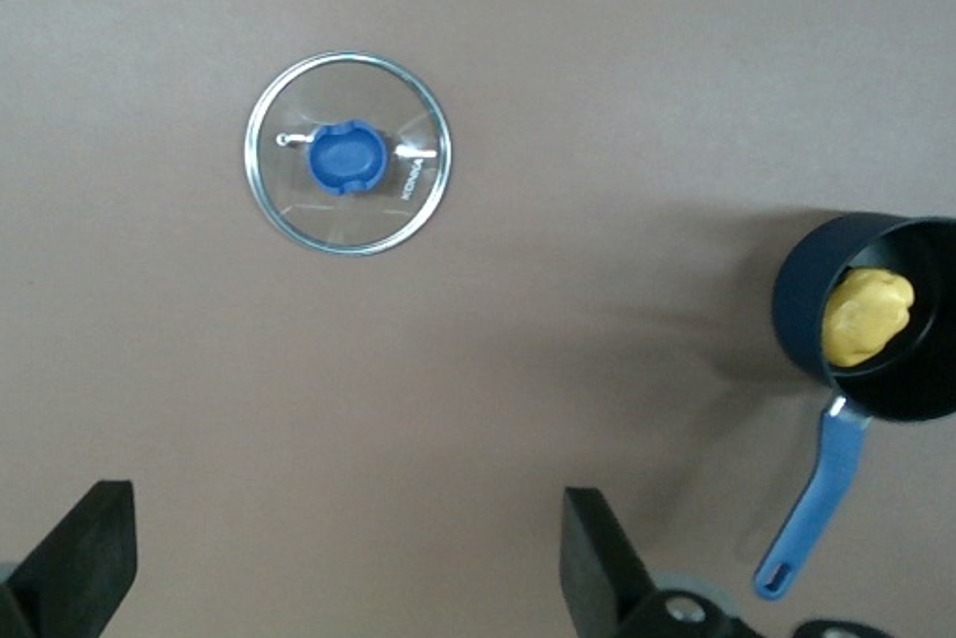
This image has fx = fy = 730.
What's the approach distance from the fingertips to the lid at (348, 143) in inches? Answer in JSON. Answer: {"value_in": 16.4}
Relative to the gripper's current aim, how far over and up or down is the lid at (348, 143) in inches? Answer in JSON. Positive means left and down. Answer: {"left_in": 1.0, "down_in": -4.5}
